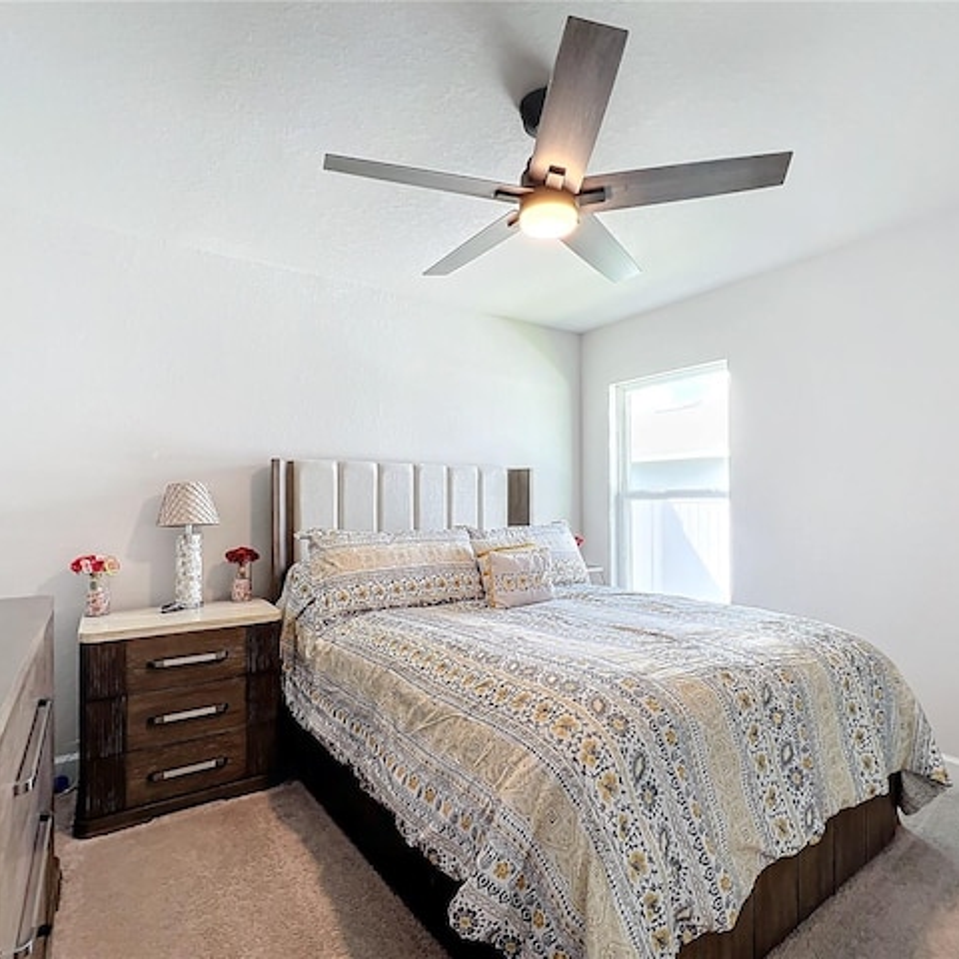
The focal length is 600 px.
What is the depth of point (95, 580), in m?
2.629
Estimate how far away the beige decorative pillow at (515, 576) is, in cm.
279.5
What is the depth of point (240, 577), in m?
3.000
